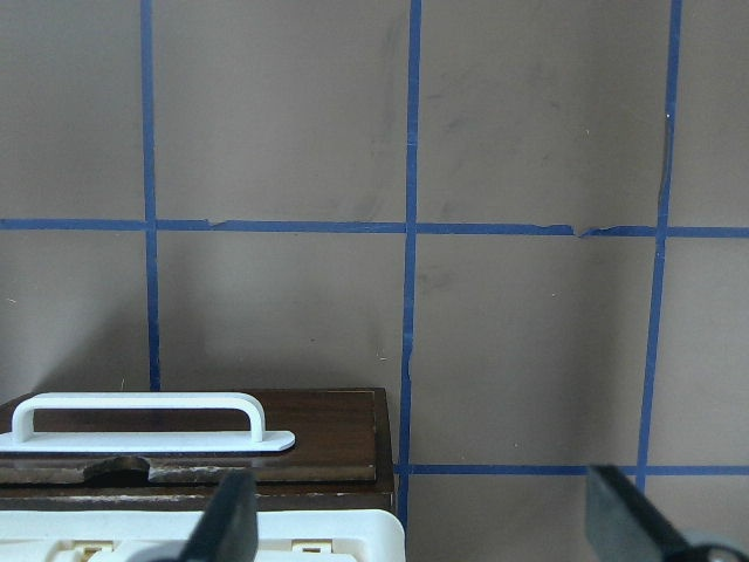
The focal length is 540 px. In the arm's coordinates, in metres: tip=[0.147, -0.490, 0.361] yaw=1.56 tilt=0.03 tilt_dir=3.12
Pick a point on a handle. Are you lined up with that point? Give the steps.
Handle: at (21, 438)
Going straight down, the gripper lands at: (390, 316)
Gap right in the picture ≈ -0.251 m
Gap up in the picture ≈ -0.055 m
Picture right, in the arm's axes = (cos(yaw), sin(yaw)) = (cos(1.56), sin(1.56)) = (0.011, 1.000)
Picture up, in the arm's axes = (-sin(yaw), cos(yaw)) = (-1.000, 0.011)
Move = gap right · picture right + gap up · picture up = -0.251 · (0.011, 1.000) + (-0.055) · (-1.000, 0.011) = (0.052, -0.252) m
Target = tip + move = (0.147, -0.490) + (0.052, -0.252) = (0.199, -0.742) m
Distance to move = √(0.052² + (-0.252)²) = 0.257 m
Lined up (within 0.02 m)? 0.257 ≥ 0.02, so no
